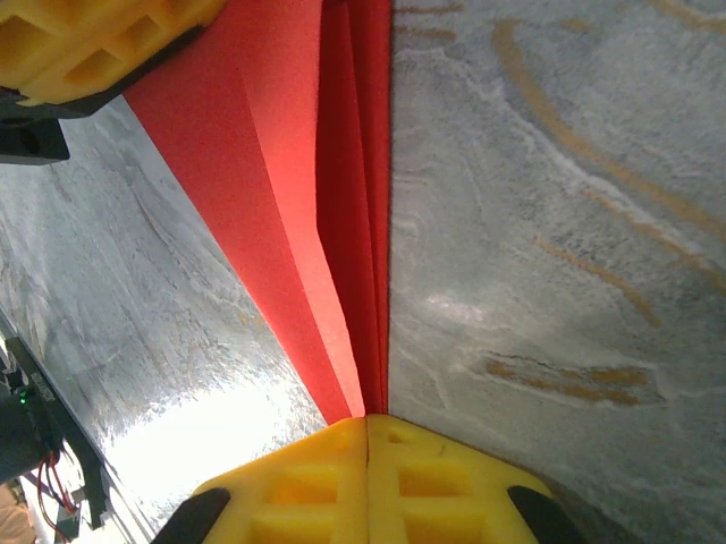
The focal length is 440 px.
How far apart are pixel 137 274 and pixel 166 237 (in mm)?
35

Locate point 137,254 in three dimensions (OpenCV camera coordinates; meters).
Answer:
(-0.084, -0.007, 0.164)

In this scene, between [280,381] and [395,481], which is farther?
[280,381]

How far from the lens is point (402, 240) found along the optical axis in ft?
0.259

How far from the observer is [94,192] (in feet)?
0.593

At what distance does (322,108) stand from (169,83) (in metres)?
0.057

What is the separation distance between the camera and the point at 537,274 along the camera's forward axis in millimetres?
64

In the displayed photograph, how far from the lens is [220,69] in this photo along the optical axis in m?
0.100

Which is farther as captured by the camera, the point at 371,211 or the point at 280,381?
the point at 280,381

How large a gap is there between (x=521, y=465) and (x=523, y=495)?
0.012 metres

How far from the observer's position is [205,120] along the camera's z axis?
0.361 feet

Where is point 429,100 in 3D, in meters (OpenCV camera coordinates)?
(0.010, -0.027, 0.069)

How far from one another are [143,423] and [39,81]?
0.564 feet

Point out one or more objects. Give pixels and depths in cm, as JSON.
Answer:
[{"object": "table", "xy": [227, 431], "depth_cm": 14.6}]

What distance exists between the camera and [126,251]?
6.74 inches

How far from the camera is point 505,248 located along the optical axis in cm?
6.6

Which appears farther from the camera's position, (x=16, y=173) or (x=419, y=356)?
(x=16, y=173)

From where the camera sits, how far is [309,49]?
80 millimetres
